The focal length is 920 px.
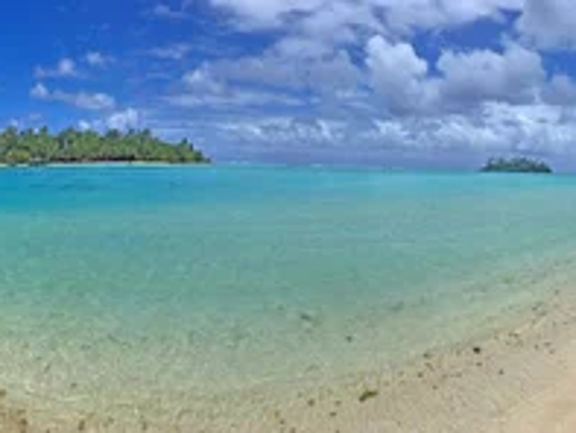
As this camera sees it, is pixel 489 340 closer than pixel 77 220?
Yes

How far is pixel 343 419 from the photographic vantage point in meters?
9.68

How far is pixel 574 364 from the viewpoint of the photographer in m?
12.5

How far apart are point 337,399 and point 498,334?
4.64m

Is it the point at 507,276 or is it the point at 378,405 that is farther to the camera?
the point at 507,276

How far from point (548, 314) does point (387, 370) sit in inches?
203

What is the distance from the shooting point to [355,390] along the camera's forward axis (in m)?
10.8

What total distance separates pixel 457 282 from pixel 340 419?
10.7 m

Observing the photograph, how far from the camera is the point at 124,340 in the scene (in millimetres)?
12562

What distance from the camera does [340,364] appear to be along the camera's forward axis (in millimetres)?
11891

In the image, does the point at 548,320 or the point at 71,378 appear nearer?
the point at 71,378

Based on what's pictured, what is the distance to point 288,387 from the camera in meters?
10.7

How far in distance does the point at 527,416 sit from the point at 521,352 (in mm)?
3179

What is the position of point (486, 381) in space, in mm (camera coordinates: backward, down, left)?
(-11526, 1922, -2213)

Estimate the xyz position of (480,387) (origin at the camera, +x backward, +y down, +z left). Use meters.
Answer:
(-11.23, 1.94, -2.09)

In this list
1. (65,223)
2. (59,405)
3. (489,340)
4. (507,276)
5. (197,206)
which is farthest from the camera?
(197,206)

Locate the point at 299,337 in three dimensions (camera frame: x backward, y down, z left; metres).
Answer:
(-13.29, 1.70, -0.12)

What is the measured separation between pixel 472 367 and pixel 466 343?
4.76ft

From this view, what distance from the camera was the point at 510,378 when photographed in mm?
11702

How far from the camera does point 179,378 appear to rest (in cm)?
1081

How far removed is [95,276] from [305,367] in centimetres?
859

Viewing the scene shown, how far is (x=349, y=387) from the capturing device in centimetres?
1090

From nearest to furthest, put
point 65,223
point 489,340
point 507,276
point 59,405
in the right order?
1. point 59,405
2. point 489,340
3. point 507,276
4. point 65,223
